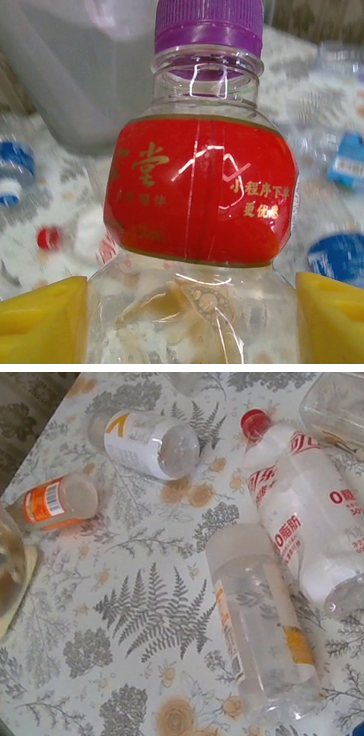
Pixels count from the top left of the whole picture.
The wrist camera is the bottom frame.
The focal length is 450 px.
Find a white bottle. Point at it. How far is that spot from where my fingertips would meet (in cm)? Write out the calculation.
Where the fingertips would meet: at (214, 715), depth ≈ 9.3 cm
White bottle: at (318, 520), depth ≈ 34.3 cm
Ahead = object depth - fingertip depth = 34.3 - 9.3 = 25.0 cm
Right of the fingertips ≈ 8.3 cm
Down from the fingertips ≈ -5.3 cm
Straight-line distance = sqrt(ahead^2 + right^2 + down^2) = sqrt(25.0^2 + 8.3^2 + (-5.3)^2) = 26.9 cm
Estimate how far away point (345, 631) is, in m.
0.343
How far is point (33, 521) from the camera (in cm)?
55.9
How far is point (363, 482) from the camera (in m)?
0.390
